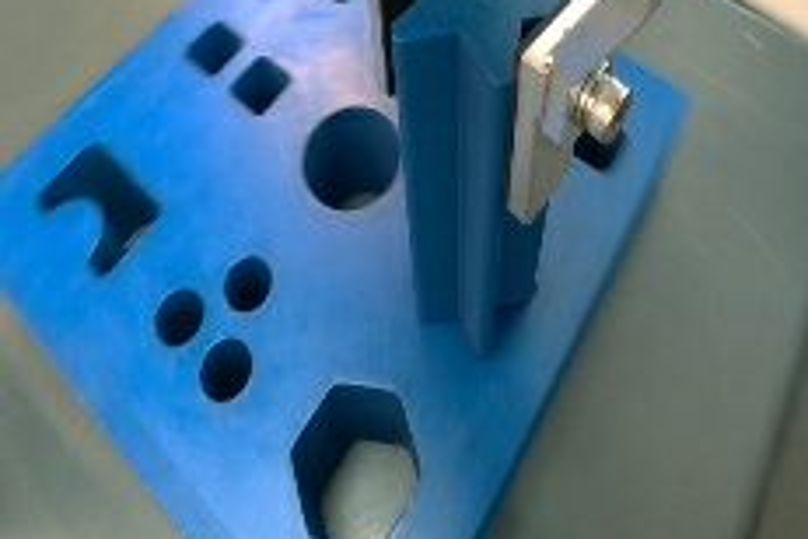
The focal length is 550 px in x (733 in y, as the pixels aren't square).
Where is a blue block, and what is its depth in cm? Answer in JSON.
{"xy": [211, 246], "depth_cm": 21.7}
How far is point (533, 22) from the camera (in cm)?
11.9
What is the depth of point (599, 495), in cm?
22.4
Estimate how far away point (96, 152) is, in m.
0.243
